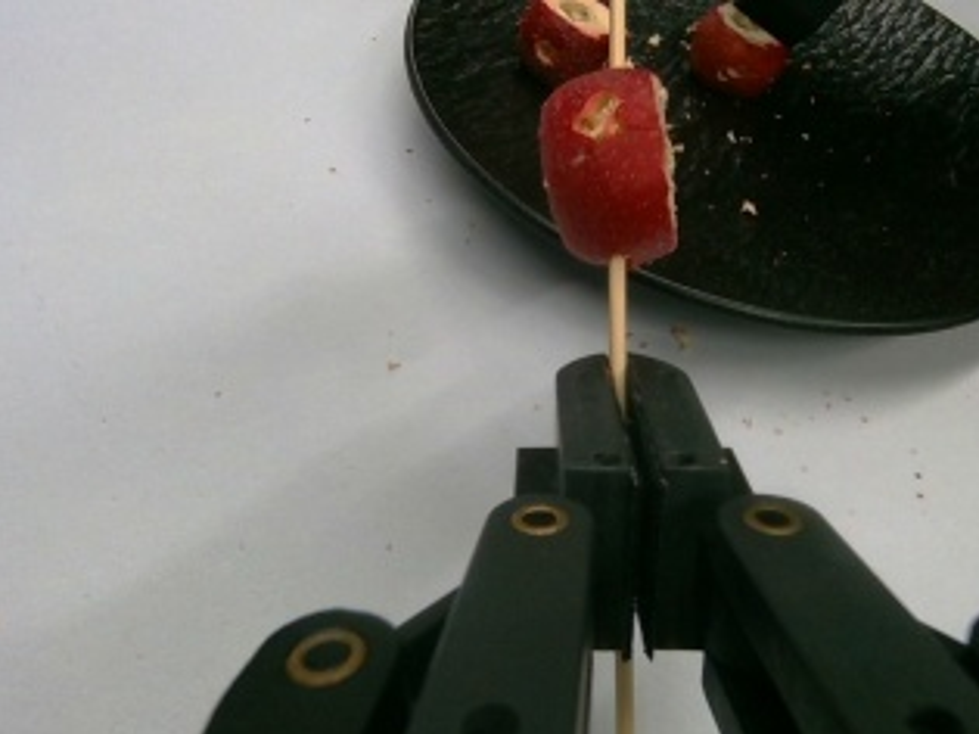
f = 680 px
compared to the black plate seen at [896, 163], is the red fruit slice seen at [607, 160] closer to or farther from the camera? closer
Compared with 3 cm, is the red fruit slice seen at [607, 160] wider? no
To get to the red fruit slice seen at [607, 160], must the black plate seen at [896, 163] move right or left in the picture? left
